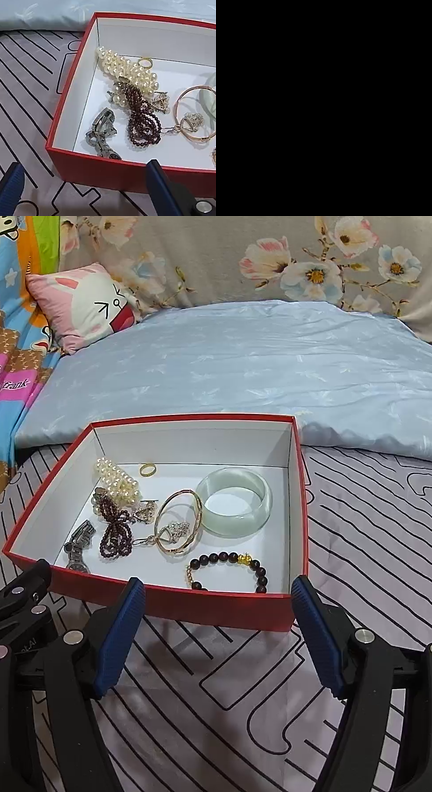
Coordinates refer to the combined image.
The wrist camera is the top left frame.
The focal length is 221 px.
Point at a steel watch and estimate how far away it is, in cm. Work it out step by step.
Pixel: (102, 133)
Opposite edges: (85, 138), (116, 133)
Span in pixels = √((116 − 85)² + (138 − 133)²) = 31 px
True span ≈ 3.0 cm
Depth = focal length × true span / span in pixels = 221 × 3.0 / 31 = 21.4 cm
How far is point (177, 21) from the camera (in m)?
0.231
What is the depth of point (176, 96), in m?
0.239
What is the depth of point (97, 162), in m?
0.138
